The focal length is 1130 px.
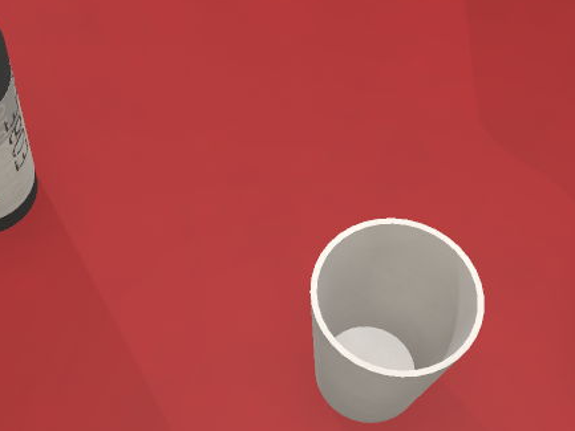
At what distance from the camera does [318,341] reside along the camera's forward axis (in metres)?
0.540

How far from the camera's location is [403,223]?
54.6cm

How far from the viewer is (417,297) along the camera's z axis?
586mm

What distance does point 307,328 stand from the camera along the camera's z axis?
24.64 inches

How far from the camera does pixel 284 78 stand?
705 mm

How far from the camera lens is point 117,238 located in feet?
2.111

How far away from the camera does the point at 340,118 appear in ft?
2.277

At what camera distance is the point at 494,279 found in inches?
25.56

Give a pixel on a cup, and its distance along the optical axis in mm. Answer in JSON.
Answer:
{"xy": [389, 316], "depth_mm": 612}
